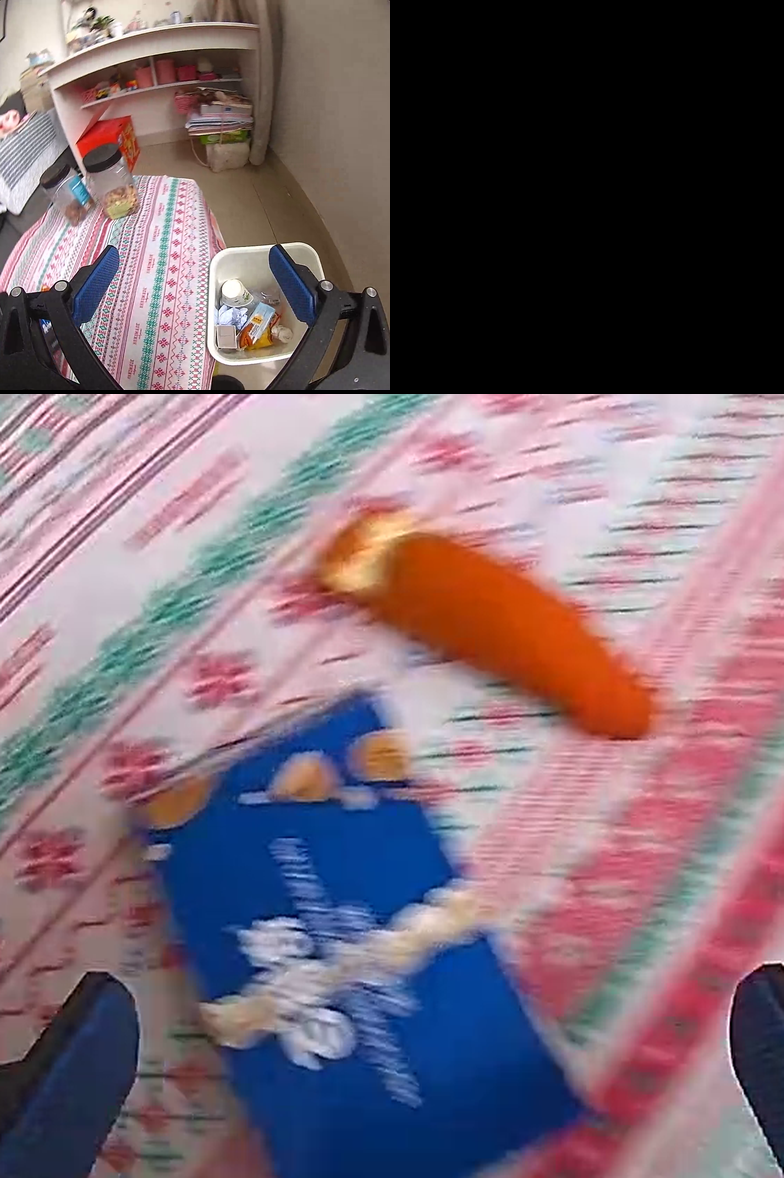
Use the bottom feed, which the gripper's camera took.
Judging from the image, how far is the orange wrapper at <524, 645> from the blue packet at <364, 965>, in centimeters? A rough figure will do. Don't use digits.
seven centimetres

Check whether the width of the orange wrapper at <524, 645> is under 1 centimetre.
no

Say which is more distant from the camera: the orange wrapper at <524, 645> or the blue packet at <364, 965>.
the orange wrapper

